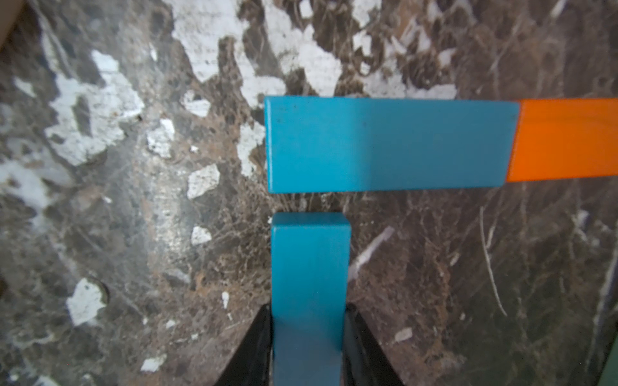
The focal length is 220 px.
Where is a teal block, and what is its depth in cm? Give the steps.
Location: (310, 237)
Endpoints: (271, 299), (345, 299)
Size in pixels = 345 − 271 = 74 px
Physical size ≈ 2.7 cm
Depth = focal length × physical size ÷ size in pixels = 220 × 2.7 ÷ 74 = 8.0 cm
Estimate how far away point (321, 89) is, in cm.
8.1
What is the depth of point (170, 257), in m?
0.09
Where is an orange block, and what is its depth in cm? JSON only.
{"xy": [554, 134], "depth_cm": 8.1}
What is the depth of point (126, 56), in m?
0.07
